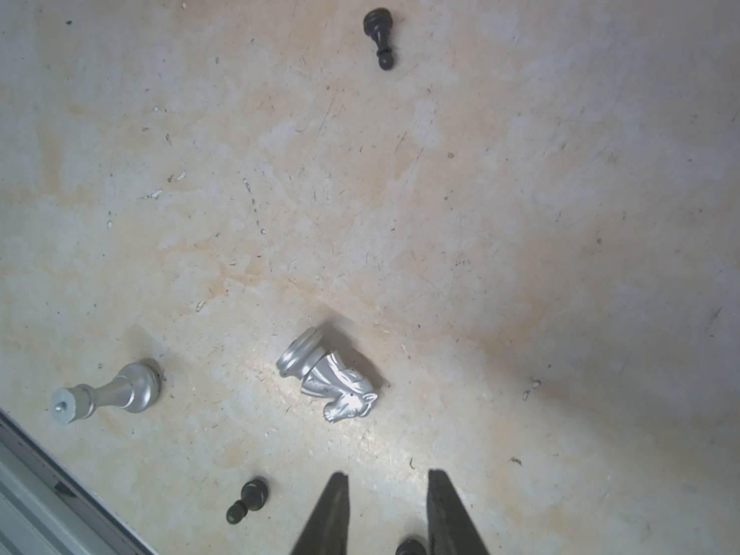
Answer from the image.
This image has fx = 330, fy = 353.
1. What distance along the pointing axis separates the jaws from the black pawn located at [376, 24]? Give it in centimetres. Roughly is fine. Leave out the unit.
15
2. What left/right and up/down correction puts the black pawn located at [376, 24] dead ahead of the jaws? Give it in centimetres. Roughly is fine. Leave out the unit. Use signs: + is right and down.
[-1, -12]
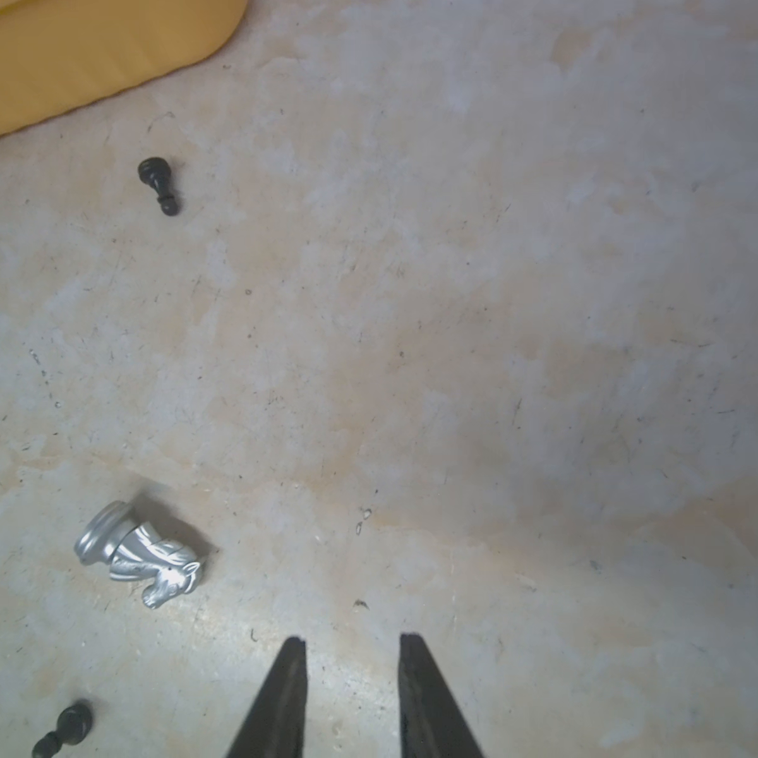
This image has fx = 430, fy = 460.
3. What distance along the pointing axis separates the jaws from the black pawn located at [153, 169]? Give it in centimetres. Roughly is fine. Leave out the unit.
17
4. What left/right and up/down correction puts the black pawn located at [153, 169] dead ahead of the jaws? Give it in centimetres. Roughly is fine. Leave out the unit. Count right and down as positive.
[-10, -9]
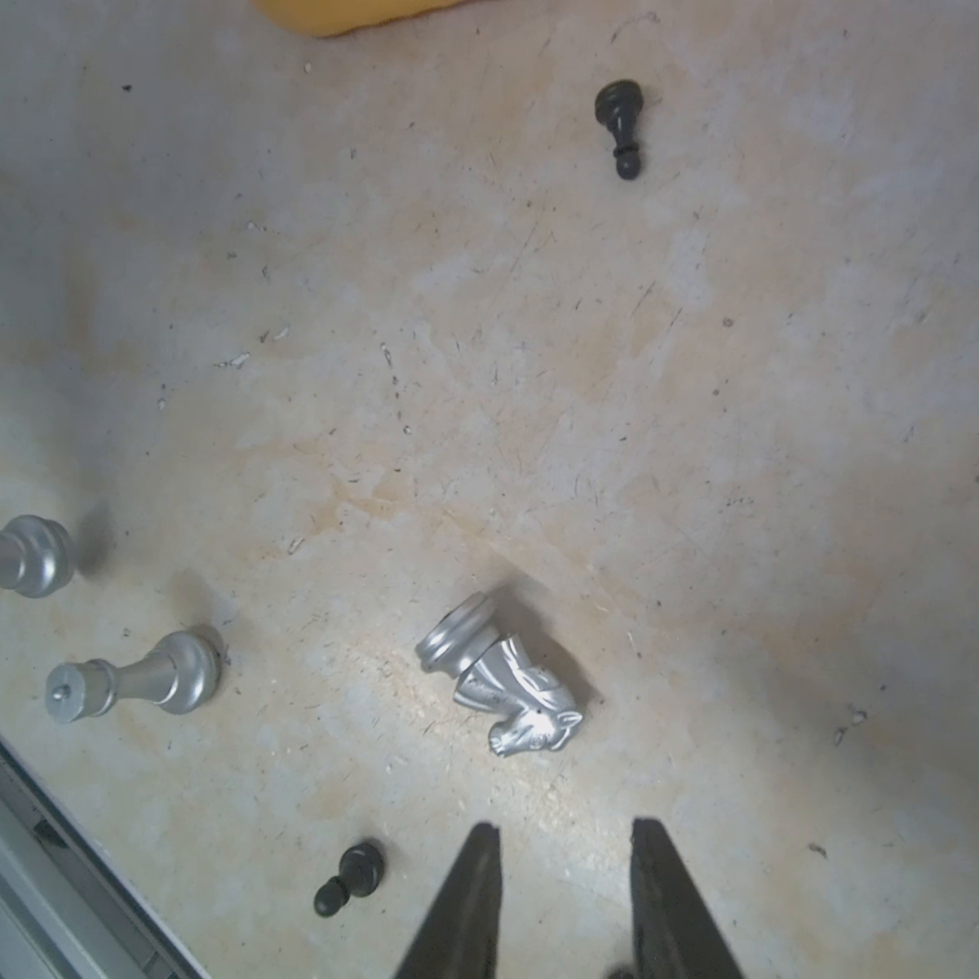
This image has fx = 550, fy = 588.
5. What distance along the pointing axis separates the jaws from the black pawn located at [617, 104]? Give it in centimetres. Roughly is fine. Leave out the unit.
14
6. What left/right and up/down correction puts the black pawn located at [617, 104] dead ahead of the jaws? Give it in centimetres. Roughly is fine. Leave out the unit. Positive means right and down.
[+1, -12]
